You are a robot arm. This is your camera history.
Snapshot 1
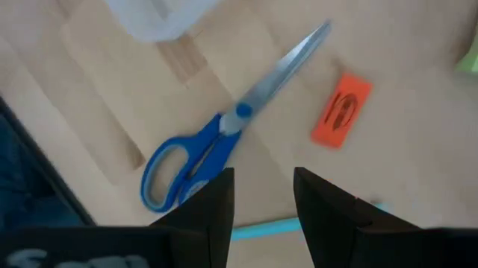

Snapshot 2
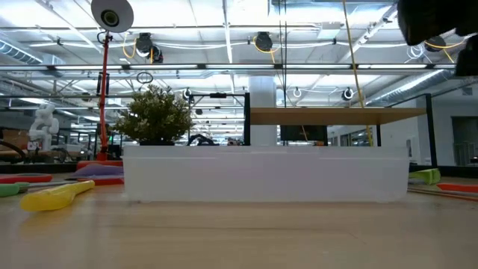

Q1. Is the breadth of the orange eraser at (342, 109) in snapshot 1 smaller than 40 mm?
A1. Yes

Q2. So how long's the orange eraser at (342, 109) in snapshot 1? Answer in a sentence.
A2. It's 51 mm long.

